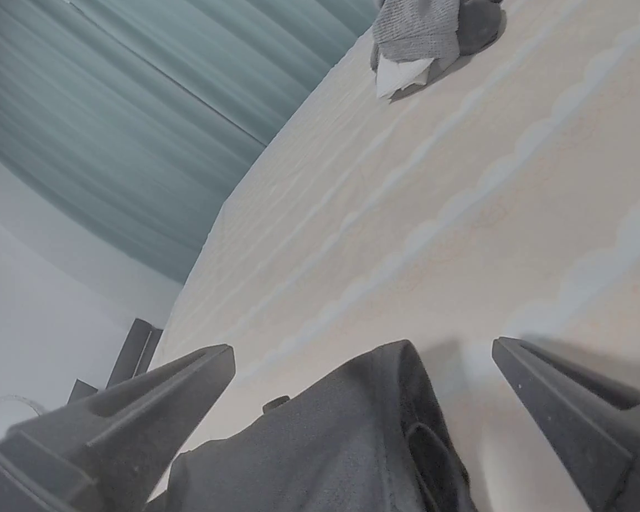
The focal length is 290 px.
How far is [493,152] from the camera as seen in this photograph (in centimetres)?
13.8

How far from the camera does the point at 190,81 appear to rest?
131.6 centimetres

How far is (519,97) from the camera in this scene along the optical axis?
0.133 meters

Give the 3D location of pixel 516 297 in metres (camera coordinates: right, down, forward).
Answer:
(0.077, 0.019, 0.100)

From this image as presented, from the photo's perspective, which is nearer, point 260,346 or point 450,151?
point 450,151

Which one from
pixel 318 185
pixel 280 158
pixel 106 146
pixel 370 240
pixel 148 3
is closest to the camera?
pixel 370 240

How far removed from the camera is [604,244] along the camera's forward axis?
0.244 ft

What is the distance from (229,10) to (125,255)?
2.122 metres

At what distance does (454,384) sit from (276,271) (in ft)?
0.829

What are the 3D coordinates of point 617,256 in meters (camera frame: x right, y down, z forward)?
(0.102, 0.005, 0.069)

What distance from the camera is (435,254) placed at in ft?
0.484

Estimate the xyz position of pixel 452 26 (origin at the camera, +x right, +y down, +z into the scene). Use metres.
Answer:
(0.108, -0.189, 0.175)

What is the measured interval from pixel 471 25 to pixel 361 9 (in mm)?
1278

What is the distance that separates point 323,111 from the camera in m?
0.610

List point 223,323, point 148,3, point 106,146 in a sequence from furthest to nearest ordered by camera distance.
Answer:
point 106,146
point 148,3
point 223,323

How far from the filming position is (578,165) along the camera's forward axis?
9.1 cm

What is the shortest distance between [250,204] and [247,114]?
0.979 meters

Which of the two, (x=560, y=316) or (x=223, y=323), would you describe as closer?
(x=560, y=316)

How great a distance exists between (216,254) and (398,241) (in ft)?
2.252

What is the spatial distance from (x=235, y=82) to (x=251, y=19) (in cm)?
34.1

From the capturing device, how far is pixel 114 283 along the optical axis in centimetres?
214.3

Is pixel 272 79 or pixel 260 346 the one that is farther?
pixel 272 79

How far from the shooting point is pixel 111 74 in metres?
1.265
